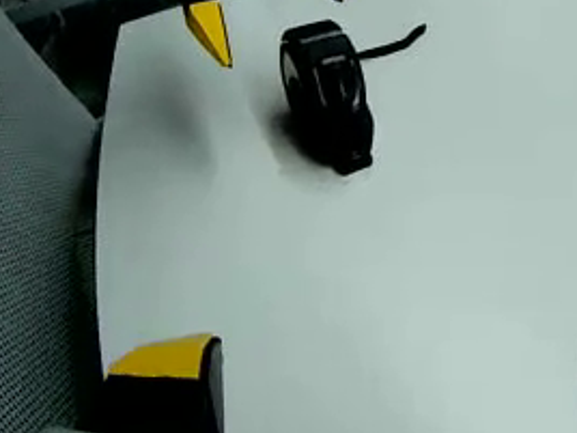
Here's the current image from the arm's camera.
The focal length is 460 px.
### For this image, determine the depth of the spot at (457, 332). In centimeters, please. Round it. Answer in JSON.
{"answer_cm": 22}

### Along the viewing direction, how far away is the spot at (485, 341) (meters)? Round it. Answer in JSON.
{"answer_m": 0.21}

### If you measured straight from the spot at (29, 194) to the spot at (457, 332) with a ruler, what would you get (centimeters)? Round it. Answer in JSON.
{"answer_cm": 30}

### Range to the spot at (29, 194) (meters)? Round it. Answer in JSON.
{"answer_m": 0.30}

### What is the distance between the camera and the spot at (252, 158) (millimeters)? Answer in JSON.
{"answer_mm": 343}

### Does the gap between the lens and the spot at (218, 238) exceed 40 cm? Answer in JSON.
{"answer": false}

